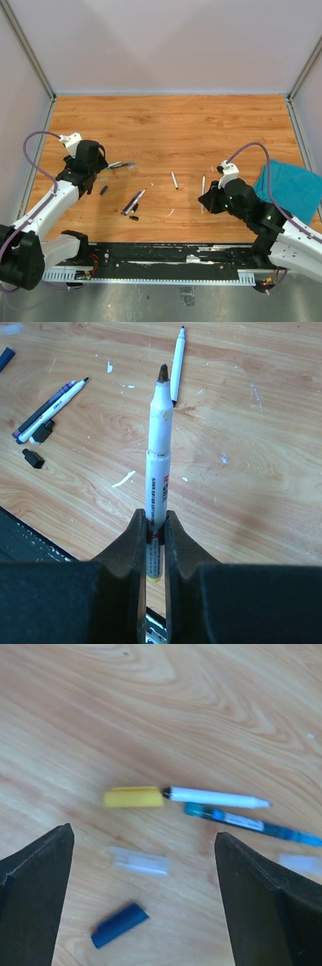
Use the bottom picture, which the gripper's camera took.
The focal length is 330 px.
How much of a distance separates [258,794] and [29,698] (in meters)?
0.185

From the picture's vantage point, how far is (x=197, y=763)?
25.3cm

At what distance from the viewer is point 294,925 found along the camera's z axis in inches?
2.82

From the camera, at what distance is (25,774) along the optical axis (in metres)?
0.227

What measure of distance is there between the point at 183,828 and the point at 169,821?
0.012 metres

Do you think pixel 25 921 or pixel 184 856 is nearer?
pixel 25 921

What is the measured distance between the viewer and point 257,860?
0.108 metres

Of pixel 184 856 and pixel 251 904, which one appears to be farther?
pixel 184 856

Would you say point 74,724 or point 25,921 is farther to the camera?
point 74,724

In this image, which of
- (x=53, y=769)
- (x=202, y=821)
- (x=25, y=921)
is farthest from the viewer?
(x=202, y=821)

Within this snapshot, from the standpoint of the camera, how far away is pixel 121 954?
0.241m

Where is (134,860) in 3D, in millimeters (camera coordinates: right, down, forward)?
(-19, 39, 238)

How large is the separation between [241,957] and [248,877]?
0.099 ft

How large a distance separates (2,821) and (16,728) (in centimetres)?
6.6

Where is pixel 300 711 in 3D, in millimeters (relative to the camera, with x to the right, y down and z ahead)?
(113, -76, 272)

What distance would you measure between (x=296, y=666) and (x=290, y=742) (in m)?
0.063

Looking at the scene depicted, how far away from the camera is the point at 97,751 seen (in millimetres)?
238

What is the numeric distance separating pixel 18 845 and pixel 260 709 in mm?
209

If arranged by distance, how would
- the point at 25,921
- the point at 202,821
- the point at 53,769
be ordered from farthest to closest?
the point at 202,821 > the point at 53,769 > the point at 25,921

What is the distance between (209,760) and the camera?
256mm

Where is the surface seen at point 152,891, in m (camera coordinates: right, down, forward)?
(-0.007, 0.063, 0.246)

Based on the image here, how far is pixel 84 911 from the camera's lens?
0.235 meters

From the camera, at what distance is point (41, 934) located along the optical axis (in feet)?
0.358
